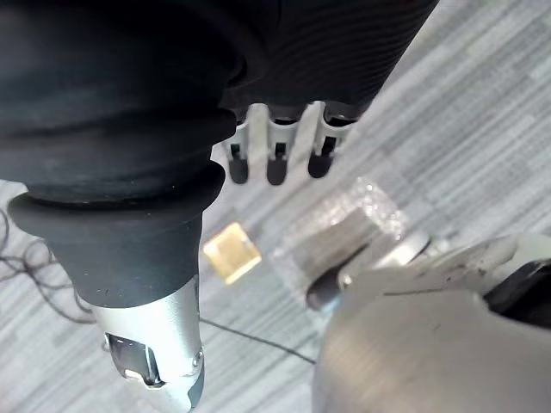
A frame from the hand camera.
1. Grasp planning: width of the square brass floor plate in inches? Answer in a sentence.
For the square brass floor plate, the width is 4.1 inches.
